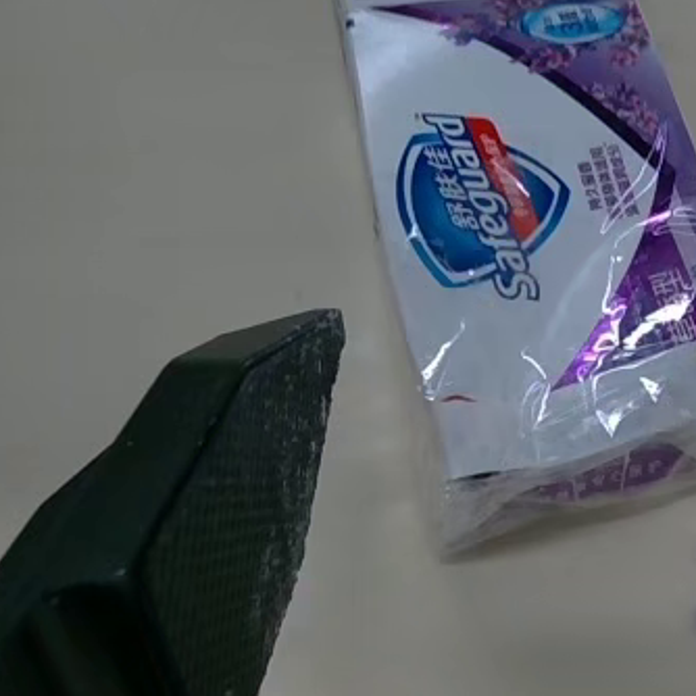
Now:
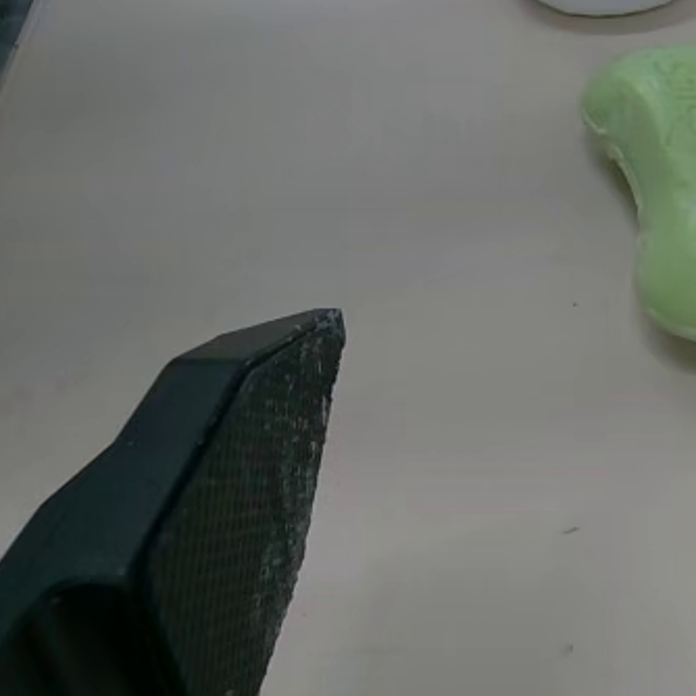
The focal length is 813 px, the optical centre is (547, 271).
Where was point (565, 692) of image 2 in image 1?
out of view
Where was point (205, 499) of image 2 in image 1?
on the gripper
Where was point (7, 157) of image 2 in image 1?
out of view
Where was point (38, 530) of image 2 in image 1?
on the gripper
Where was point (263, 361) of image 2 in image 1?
on the gripper
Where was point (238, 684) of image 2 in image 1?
on the gripper
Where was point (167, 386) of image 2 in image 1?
on the gripper
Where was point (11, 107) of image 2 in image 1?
out of view
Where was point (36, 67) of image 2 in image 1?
out of view
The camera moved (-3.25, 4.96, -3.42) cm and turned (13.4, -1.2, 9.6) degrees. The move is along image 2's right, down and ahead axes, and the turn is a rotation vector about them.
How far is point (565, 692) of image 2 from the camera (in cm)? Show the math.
In image 1: out of view, so can't triangulate
Depth by eye ~ 12.2 cm
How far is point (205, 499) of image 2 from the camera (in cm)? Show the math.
In image 1: it moves with the camera, so can't triangulate
Depth by eye ~ 6.4 cm
